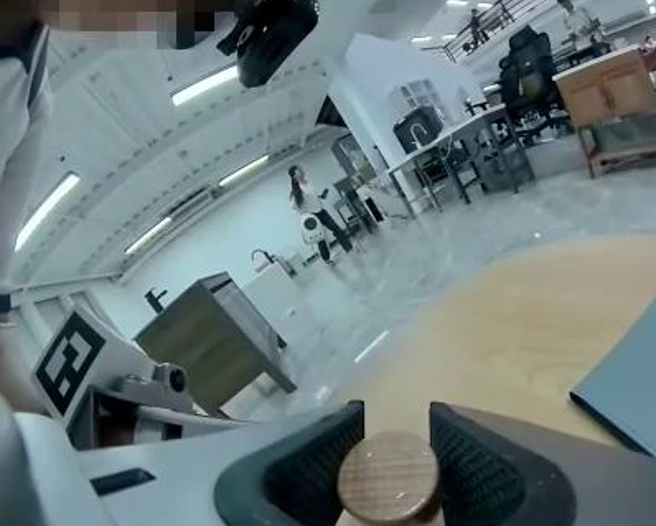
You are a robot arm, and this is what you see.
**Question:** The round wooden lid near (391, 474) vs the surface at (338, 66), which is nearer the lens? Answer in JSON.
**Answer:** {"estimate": "round wooden lid near (391, 474)"}

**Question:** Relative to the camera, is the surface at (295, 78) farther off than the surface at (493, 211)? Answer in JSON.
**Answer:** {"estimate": true}

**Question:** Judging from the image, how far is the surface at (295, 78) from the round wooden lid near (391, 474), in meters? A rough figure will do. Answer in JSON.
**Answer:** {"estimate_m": 4.6}

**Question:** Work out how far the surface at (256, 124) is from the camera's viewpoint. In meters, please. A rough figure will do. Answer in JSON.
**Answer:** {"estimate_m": 4.4}

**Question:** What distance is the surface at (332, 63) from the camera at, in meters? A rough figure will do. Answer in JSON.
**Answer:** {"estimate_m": 3.3}

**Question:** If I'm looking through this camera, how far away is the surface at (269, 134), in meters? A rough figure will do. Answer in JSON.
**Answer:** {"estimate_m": 4.8}

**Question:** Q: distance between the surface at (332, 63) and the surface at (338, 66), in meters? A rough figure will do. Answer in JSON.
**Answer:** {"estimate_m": 0.1}

